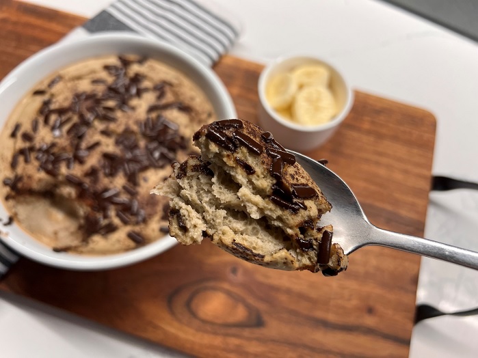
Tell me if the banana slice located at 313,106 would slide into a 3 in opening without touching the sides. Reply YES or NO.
YES.
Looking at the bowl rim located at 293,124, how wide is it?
About 2.8 in.
